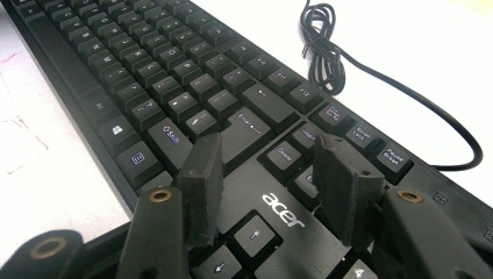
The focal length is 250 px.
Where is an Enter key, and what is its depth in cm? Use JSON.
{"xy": [248, 130], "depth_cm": 13.8}
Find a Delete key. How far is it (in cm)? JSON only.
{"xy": [285, 155], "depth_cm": 13.0}
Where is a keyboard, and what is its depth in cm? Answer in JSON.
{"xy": [176, 70], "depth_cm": 16.6}
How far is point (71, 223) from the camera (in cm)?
12.9
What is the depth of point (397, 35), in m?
0.237
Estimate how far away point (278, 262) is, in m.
0.106
